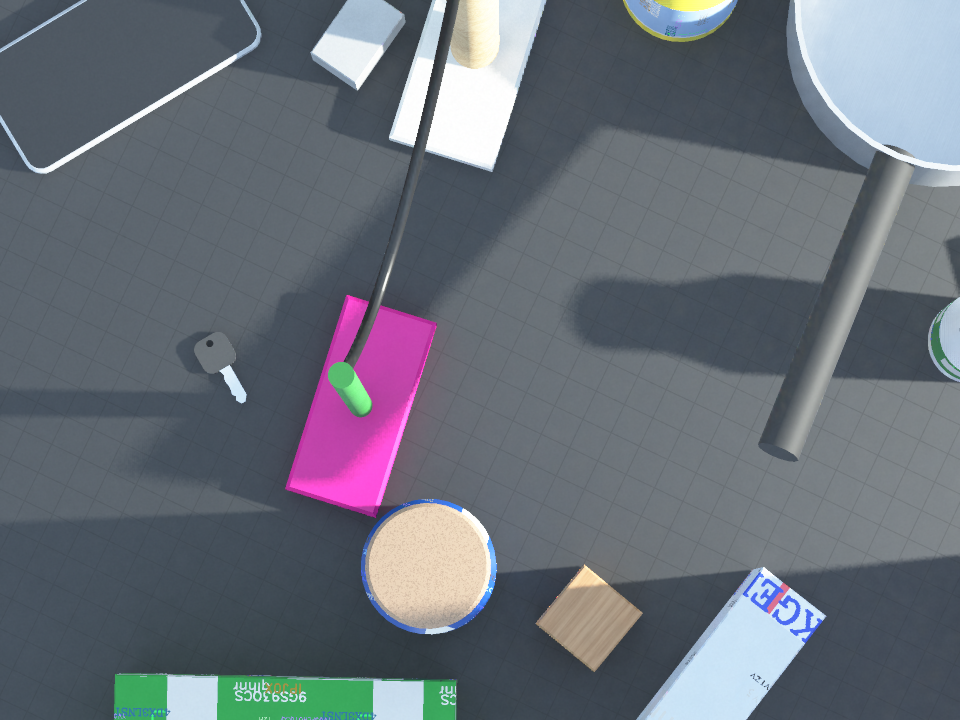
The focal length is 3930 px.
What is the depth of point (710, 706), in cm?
201.2
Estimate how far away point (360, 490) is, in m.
2.094
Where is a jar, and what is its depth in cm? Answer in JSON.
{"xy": [428, 566], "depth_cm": 200.2}
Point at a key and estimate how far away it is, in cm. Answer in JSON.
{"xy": [220, 361], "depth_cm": 211.0}
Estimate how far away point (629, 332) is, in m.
2.114
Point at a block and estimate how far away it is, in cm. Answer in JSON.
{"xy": [358, 39], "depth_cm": 209.6}
